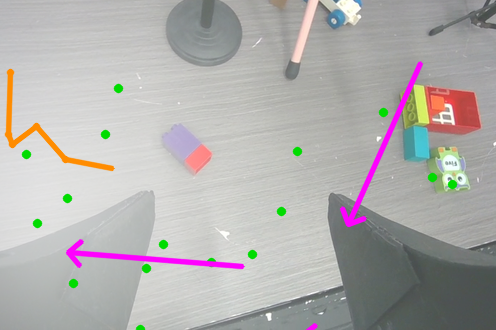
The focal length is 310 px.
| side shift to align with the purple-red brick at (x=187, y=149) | left by 7.0 centimetres |
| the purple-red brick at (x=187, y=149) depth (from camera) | 38.5 centimetres |
